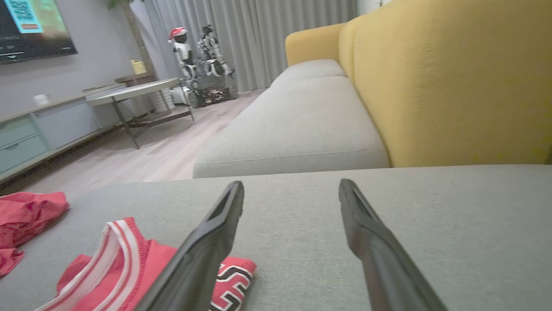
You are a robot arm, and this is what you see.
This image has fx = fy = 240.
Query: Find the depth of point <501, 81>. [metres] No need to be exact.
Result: roughly 0.4 m
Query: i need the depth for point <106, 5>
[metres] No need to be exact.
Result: roughly 2.9 m
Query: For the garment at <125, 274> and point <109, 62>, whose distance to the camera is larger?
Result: point <109, 62>
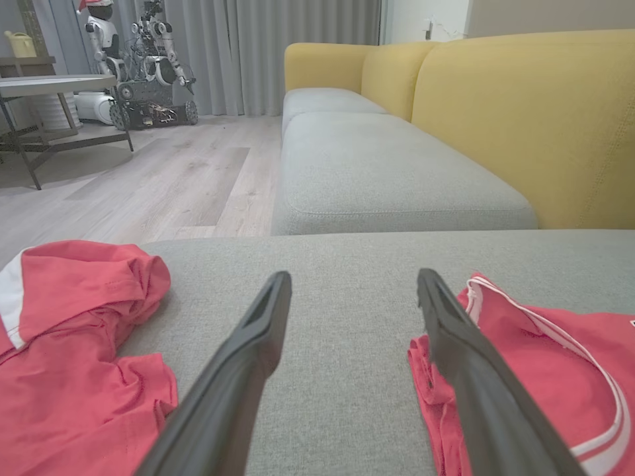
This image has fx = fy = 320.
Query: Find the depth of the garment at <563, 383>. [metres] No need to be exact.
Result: roughly 0.2 m
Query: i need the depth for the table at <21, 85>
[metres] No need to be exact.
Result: roughly 1.5 m
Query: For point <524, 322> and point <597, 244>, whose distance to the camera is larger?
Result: point <597, 244>
